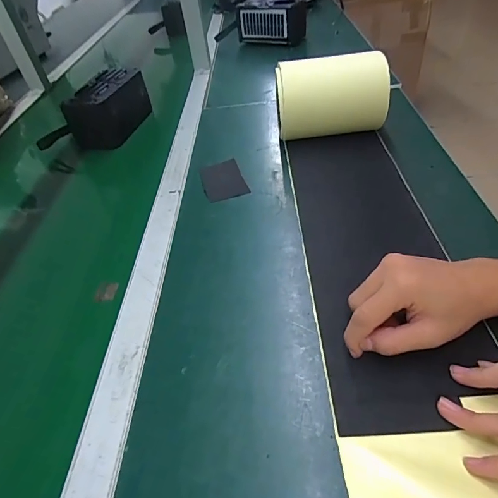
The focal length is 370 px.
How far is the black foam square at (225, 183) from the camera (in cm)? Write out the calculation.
Edges: (203, 189), (242, 176)
Actual size: about 6.4 cm
Size in the image = sqrt((242 - 203)^2 + (189 - 176)^2) = 41 px
Depth = focal length * actual size / size in the image = 370 * 6.4 / 41 = 57.8 cm
